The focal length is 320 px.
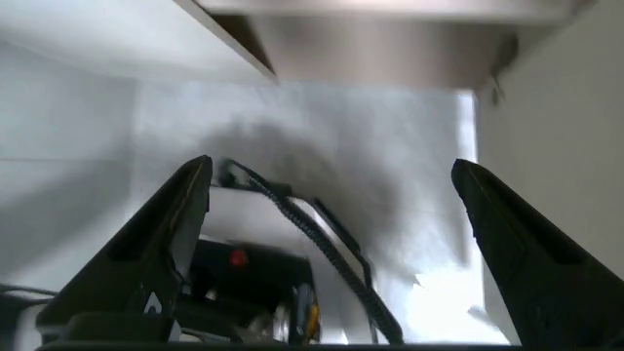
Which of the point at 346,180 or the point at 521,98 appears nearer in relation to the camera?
the point at 521,98

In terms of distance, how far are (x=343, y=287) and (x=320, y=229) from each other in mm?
98

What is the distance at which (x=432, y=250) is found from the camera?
0.704 metres

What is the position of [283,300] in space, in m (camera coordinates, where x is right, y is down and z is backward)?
(-0.053, 0.236, -0.590)

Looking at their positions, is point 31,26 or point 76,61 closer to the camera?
point 31,26

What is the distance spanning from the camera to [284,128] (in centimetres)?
76.9

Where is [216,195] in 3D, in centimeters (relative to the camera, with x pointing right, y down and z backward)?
(-17.0, 3.8, -57.1)

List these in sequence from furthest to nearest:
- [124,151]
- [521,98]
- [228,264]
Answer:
[124,151]
[228,264]
[521,98]

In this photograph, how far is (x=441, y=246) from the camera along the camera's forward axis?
70.0 centimetres

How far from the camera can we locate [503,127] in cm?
44.6

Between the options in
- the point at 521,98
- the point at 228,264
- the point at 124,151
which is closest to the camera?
the point at 521,98

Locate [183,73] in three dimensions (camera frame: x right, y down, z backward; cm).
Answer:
(-26.1, -20.6, -64.5)

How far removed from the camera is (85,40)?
494 mm

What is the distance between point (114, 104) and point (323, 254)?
646 mm

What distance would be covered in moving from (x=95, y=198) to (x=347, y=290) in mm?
652

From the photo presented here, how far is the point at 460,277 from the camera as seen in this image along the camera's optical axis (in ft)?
2.272

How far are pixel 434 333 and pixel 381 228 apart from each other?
26.6 cm

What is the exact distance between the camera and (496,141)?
47.2 centimetres

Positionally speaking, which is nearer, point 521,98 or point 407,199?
point 521,98

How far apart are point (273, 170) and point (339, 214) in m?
0.194

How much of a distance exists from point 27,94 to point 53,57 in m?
0.089

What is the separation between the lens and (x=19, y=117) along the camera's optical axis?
0.586 metres

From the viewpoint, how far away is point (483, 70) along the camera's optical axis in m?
0.512
